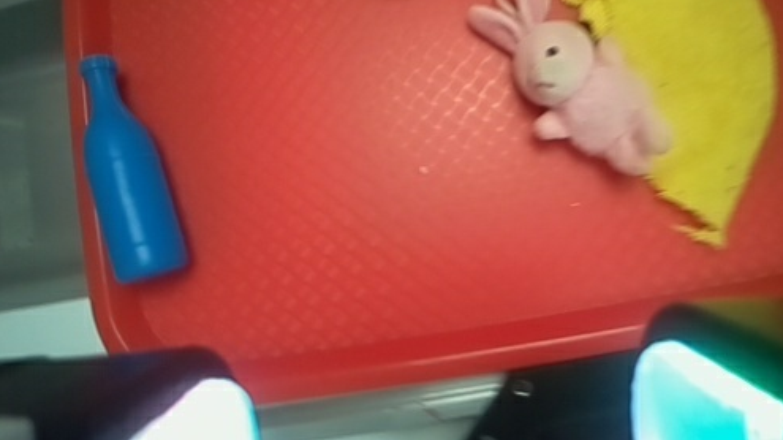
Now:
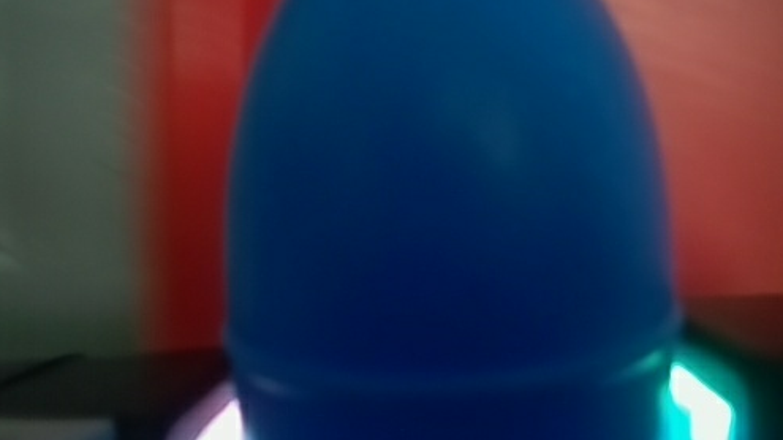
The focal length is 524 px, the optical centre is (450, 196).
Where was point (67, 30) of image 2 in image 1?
[50, 98]
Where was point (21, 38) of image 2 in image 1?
[33, 102]
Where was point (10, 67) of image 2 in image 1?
[29, 112]
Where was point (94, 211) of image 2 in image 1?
[57, 161]
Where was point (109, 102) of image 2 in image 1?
[64, 122]
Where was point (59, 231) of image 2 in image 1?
[44, 171]
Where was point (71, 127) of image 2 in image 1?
[51, 132]
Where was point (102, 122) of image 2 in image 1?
[61, 129]
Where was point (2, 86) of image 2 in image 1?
[26, 119]
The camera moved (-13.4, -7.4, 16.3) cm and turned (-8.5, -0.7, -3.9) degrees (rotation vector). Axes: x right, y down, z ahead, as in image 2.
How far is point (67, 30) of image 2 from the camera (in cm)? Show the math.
Match in image 1: (50, 98)
Lens distortion: too large to triangulate
Depth ~ 9.3 cm
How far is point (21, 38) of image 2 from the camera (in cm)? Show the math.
Match in image 1: (33, 102)
Lens distortion: too large to triangulate
Depth ~ 9.4 cm
